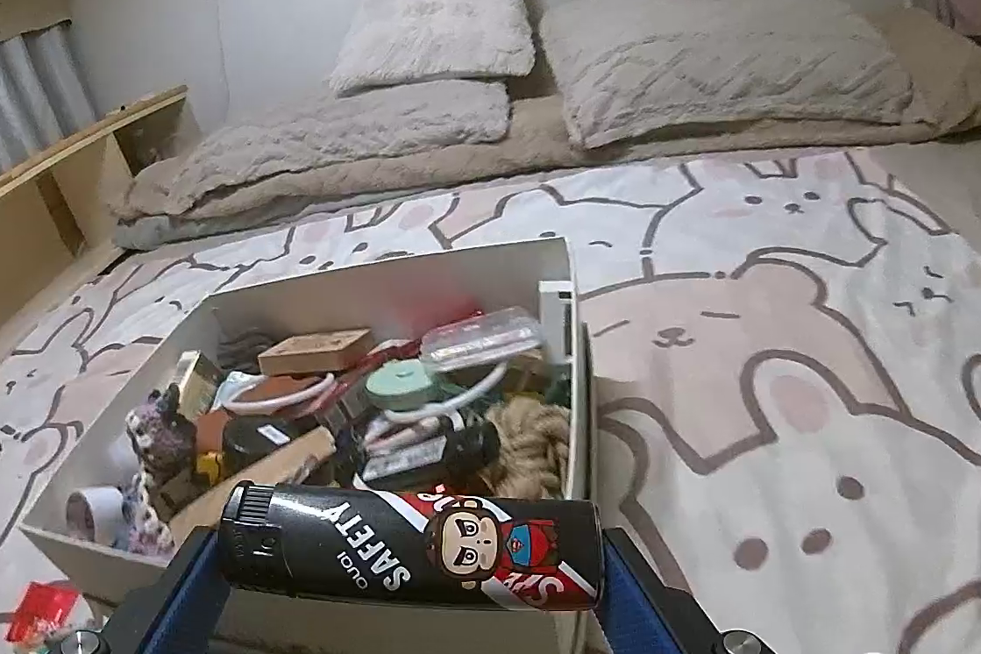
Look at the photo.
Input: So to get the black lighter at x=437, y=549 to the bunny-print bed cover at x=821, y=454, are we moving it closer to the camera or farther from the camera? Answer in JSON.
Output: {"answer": "farther"}
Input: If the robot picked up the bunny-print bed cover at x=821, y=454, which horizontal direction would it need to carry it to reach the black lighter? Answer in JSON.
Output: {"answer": "left"}
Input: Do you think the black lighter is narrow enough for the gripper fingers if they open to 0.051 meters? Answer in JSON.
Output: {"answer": true}
